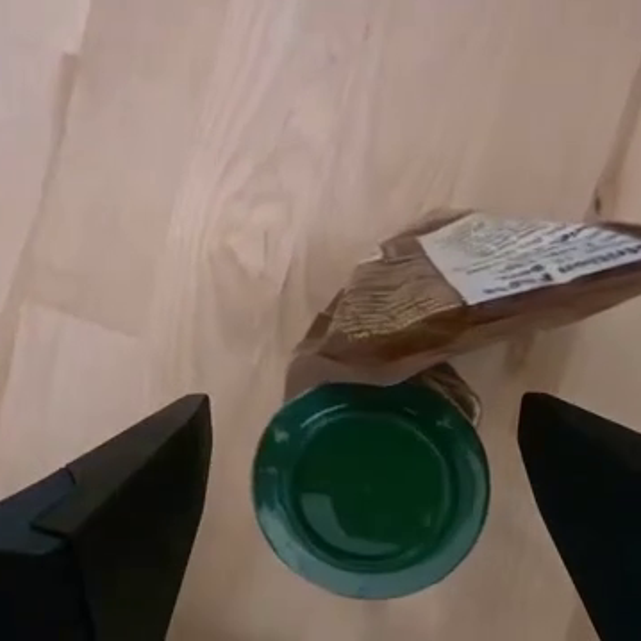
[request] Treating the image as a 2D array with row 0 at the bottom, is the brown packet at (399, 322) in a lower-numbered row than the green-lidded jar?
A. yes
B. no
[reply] B
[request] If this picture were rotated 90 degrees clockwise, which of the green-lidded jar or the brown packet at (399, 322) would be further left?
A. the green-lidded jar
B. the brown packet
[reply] A
